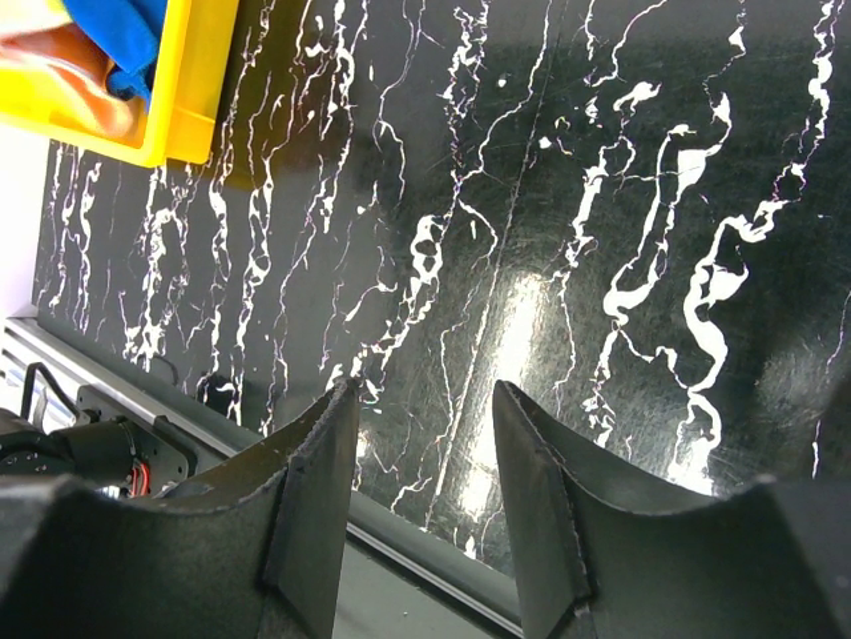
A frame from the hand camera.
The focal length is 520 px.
the hemmed blue towel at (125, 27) left/right of gripper: left
TCP advance needed to reach the hemmed blue towel: 36.0 centimeters
